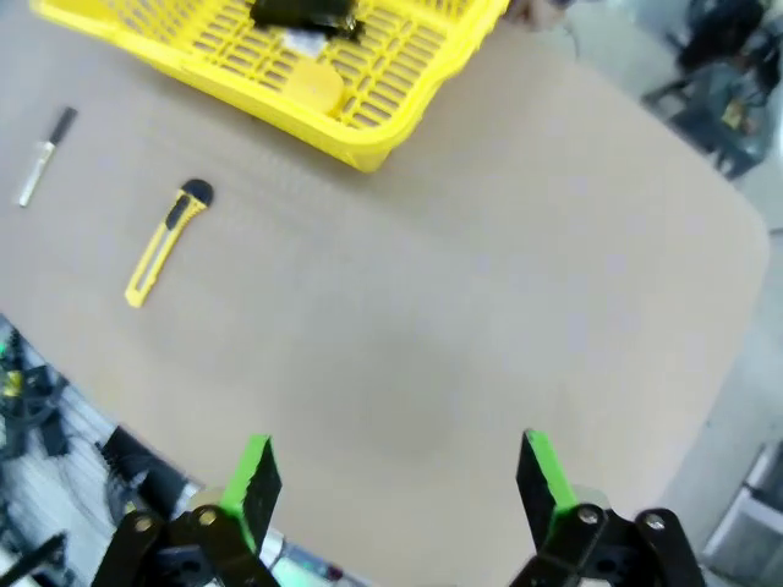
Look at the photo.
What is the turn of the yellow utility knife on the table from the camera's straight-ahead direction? 41°.
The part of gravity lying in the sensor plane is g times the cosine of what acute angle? 89°.
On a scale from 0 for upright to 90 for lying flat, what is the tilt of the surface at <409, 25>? 87°.
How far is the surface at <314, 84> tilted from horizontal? 1°.
